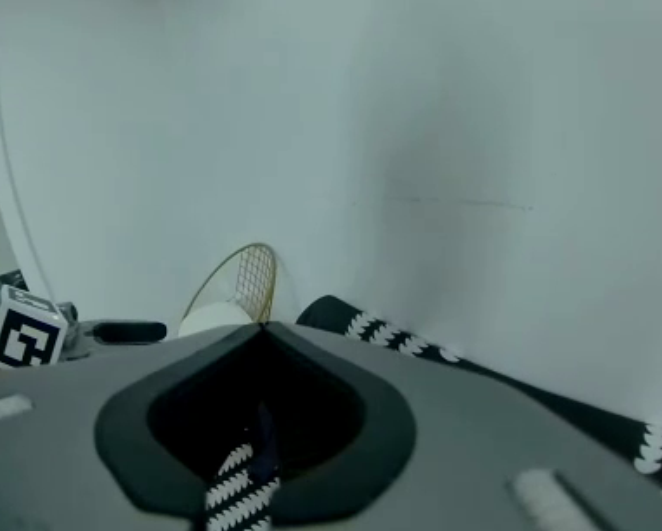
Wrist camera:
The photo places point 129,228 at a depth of one hundred twenty-two centimetres.
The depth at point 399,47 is thirty-eight centimetres.
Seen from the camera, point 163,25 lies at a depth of eighty-nine centimetres.
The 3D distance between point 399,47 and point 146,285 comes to one hundred seventy-one centimetres.
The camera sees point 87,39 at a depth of sixty-eight centimetres.
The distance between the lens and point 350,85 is forty-nine centimetres.
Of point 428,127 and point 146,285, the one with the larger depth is point 146,285.
